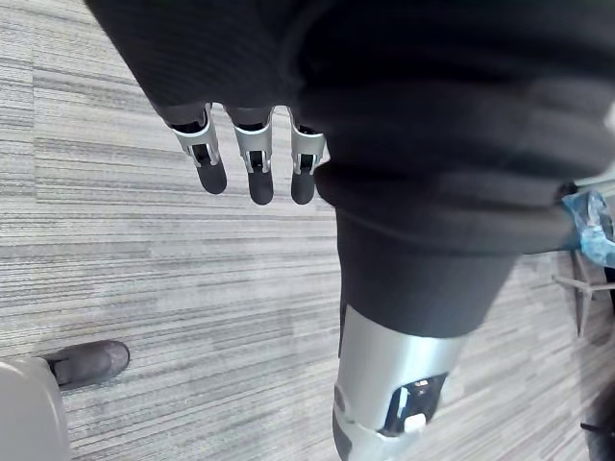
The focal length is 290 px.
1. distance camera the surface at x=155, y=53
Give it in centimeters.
Maybe 6.1 cm.
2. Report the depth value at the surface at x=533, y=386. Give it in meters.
Maybe 1.223 m.
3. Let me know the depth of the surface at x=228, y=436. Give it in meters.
Depth: 0.566 m.
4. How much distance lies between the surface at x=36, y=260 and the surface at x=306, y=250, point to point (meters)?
Best guess: 0.498 m.
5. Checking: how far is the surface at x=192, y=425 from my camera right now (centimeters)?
Looks like 53.8 cm.
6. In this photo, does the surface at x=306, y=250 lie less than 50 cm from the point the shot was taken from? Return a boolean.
false
